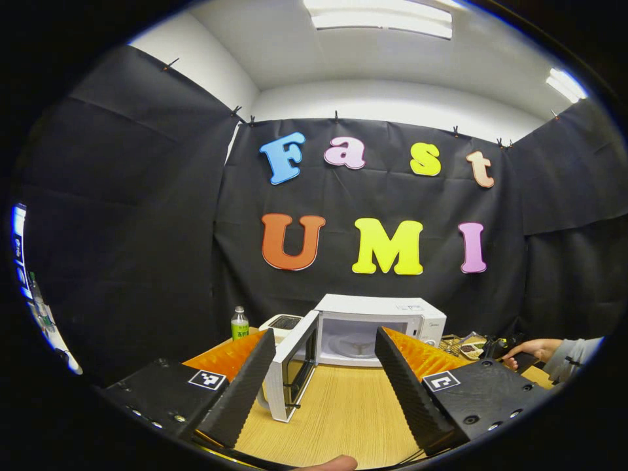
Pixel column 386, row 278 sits 893 mm from the camera.
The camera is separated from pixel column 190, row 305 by 806 mm.
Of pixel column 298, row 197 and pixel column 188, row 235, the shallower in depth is pixel column 188, row 235.
